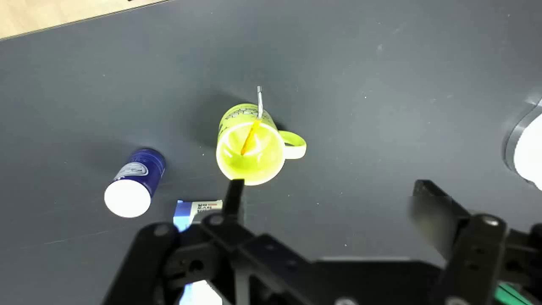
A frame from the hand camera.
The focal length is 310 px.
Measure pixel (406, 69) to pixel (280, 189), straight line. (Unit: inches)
It's about 11 inches.
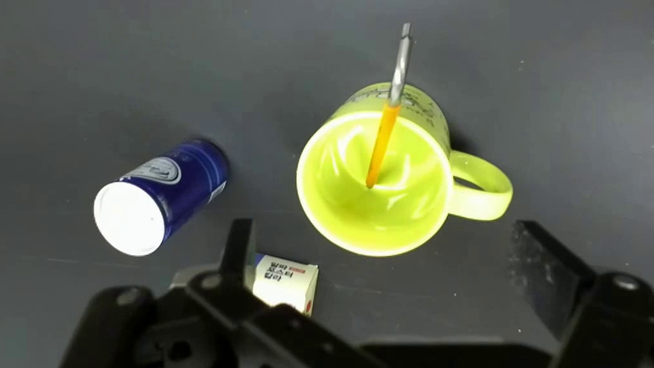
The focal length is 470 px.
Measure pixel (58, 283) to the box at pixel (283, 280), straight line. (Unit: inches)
It's about 11 inches.
